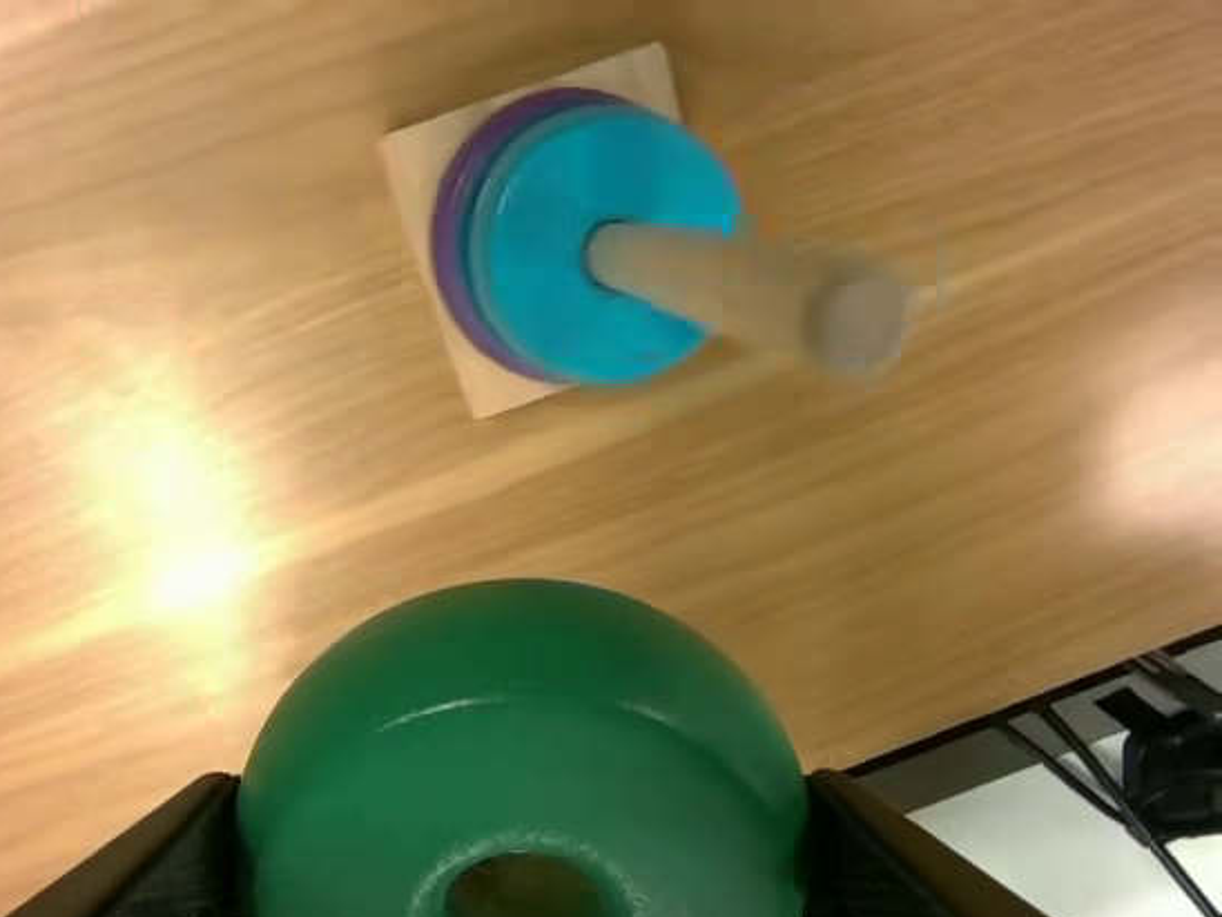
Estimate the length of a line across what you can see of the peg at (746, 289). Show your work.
True size ≈ 1.5 cm
Opposite edges: (731, 340), (762, 237)
Size in the image = √((762 − 731)² + (340 − 237)²) = 108 px
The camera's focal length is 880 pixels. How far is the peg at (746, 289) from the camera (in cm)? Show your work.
Depth = focal length × true size / size in the image = 880 × 1.5 / 108 = 12.2 cm
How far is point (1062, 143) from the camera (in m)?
0.285
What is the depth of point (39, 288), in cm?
25.2
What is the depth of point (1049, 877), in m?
0.411
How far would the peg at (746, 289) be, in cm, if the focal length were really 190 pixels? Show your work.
Depth = focal length × true size / size in the image = 190 × 1.5 / 108 = 2.6 cm
